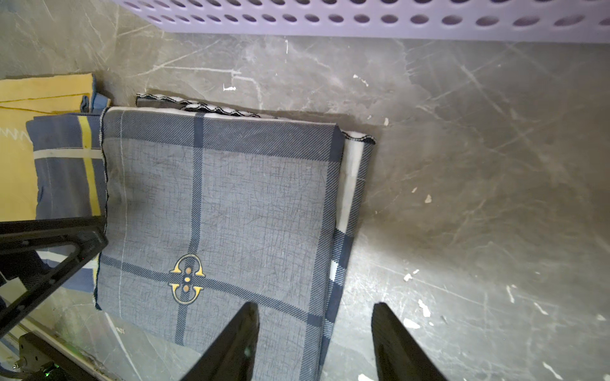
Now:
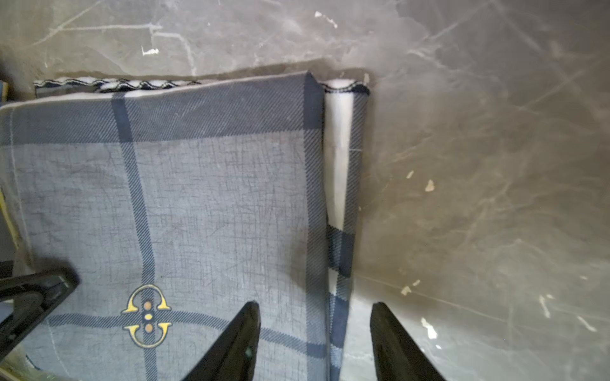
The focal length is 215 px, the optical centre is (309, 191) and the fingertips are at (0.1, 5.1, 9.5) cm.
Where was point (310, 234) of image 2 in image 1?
[322, 232]
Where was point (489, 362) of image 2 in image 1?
[470, 337]
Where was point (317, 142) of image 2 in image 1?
[336, 170]
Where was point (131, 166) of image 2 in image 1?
[197, 164]
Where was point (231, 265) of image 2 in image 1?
[259, 248]
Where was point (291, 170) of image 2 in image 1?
[316, 186]
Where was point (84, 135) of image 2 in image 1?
[169, 138]
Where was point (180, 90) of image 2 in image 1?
[246, 119]
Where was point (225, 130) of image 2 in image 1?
[274, 152]
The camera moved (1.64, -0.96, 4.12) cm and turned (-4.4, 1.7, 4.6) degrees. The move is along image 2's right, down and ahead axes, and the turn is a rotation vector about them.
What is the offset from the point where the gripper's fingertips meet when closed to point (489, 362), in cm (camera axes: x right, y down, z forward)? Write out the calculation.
In image 1: (470, 337)
Lens distortion: small
Corrected for the turn = (470, 337) rotated by (4.4, -1.7, -4.6) degrees = (463, 299)
Disparity in y = 299 - 362 = -63 px
Pixels from centre = 299 - 191 = 108 px
Depth = (focal length · move down - pixels from centre · move ahead) / disparity = (215 · (-0.96) - 108 · 4.12) / (-63) = (-206.4 - 444.96) / (-63) = -651.36 / (-63) = 10.3 cm
Right of the camera ≈ 8.7 cm
Down from the camera ≈ 7.7 cm
Offset = (right, down, depth) - fingertips = (8.7, 7.7, 10.3) - (0.1, 5.1, 9.5) = (8.6, 2.6, 0.8) cm
Between the fingers? no
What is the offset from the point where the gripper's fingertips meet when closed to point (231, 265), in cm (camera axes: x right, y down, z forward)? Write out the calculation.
In image 1: (259, 248)
Lens distortion: small
Corrected for the turn = (259, 248) rotated by (4.4, -1.7, -4.6) degrees = (257, 235)
Disparity in y = 235 - 265 = -30 px
Pixels from centre = 235 - 191 = 44 px
Depth = (focal length · move down - pixels from centre · move ahead) / disparity = (215 · (-0.96) - 44 · 4.12) / (-30) = (-206.4 - 181.28) / (-30) = -387.68 / (-30) = 12.9 cm
Right of the camera ≈ -4.7 cm
Down from the camera ≈ 4.2 cm
Offset = (right, down, depth) - fingertips = (-4.7, 4.2, 12.9) - (0.1, 5.1, 9.5) = (-4.8, -0.9, 3.4) cm
Between the fingers? no
